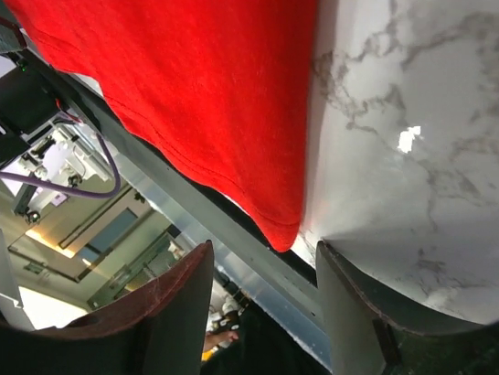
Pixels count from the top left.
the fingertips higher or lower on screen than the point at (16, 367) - higher
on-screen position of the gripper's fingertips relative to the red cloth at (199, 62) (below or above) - below
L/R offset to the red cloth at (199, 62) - left by 16 mm
